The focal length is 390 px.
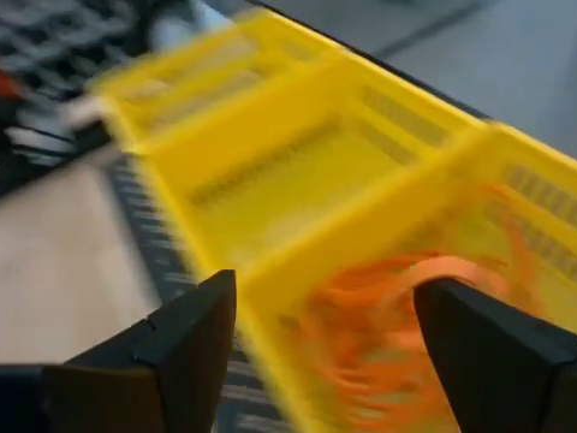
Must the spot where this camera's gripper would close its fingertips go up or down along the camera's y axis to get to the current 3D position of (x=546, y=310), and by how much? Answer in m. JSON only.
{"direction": "down", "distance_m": 0.025}

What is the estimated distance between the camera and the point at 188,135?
0.223m

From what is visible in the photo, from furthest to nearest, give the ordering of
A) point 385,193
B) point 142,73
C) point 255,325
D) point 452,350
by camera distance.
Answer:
point 142,73 → point 385,193 → point 255,325 → point 452,350

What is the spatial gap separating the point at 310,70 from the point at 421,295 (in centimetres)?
18.2

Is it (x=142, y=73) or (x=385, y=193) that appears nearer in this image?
(x=385, y=193)

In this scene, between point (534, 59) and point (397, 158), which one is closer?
point (397, 158)

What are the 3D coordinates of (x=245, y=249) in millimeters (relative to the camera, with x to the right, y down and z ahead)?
(-26, 20, 240)

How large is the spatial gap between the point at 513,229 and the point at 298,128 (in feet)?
0.471

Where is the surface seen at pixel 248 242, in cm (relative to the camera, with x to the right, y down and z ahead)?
(-2.5, 1.6, 24.3)

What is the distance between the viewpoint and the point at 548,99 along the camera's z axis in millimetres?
1654

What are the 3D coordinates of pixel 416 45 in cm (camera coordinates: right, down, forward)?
(70.4, -94.3, 212.7)

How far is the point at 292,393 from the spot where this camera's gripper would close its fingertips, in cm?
4.4

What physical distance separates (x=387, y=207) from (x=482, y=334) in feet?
0.336

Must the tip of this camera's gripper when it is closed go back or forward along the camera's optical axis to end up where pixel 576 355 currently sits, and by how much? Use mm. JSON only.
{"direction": "back", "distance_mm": 49}

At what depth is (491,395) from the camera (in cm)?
7.2

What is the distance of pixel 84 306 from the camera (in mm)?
420

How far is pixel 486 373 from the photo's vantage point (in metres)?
0.074

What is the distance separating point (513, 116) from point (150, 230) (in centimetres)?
165.6

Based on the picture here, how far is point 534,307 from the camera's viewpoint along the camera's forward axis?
18.2cm

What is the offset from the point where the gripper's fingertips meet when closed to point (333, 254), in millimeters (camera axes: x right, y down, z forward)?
(10, -2, 63)

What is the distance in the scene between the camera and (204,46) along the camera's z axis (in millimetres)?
306

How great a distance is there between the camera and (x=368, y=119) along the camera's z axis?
25.7 centimetres

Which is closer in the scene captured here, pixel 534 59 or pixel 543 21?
pixel 534 59

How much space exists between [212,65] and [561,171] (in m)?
0.257

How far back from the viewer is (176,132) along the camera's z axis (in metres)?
0.224

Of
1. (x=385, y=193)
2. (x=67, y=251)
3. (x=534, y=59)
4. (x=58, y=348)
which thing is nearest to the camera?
(x=385, y=193)

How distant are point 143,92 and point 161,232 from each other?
212 millimetres
